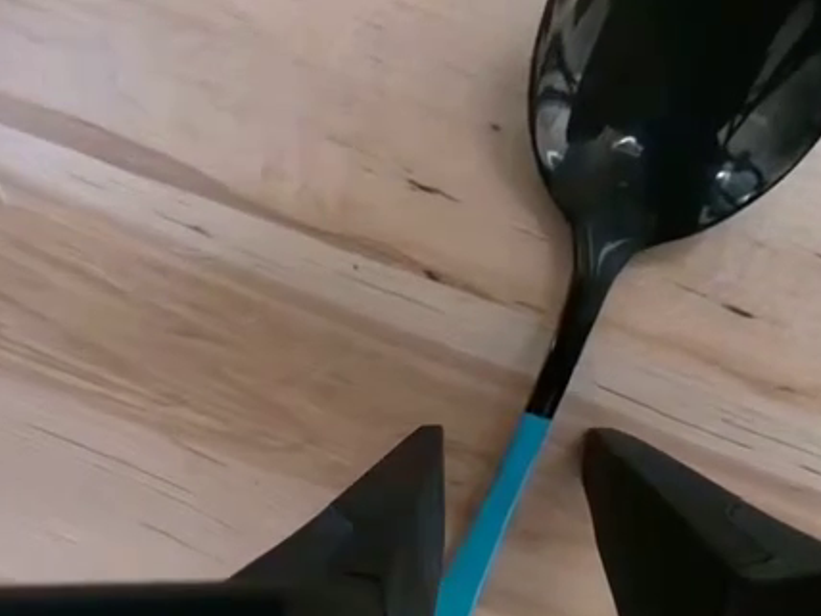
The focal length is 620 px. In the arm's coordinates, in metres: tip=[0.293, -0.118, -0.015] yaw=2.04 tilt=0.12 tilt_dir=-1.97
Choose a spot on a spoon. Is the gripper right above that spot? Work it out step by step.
Spoon: pixel (674, 110)
Spot straight below the gripper: (514, 447)
Offset right in the image ≈ 0.020 m
Offset up in the image ≈ 0.055 m
Image right, in the arm's axes = (cos(yaw), sin(yaw)) = (cos(2.04), sin(2.04)) = (-0.452, 0.892)
Image up, in the arm's axes = (-sin(yaw), cos(yaw)) = (-0.892, -0.452)
Move = offset right × image right + offset up × image up = 0.020 × (-0.452, 0.892) + 0.055 × (-0.892, -0.452) = (-0.058, -0.007) m
Goal = tip + move = (0.293, -0.118) + (-0.058, -0.007) = (0.235, -0.125) m
Length of the move = √((-0.058)² + (-0.007)²) = 0.058 m
Lined up (within 0.02 m)? 0.058 ≥ 0.02, so no
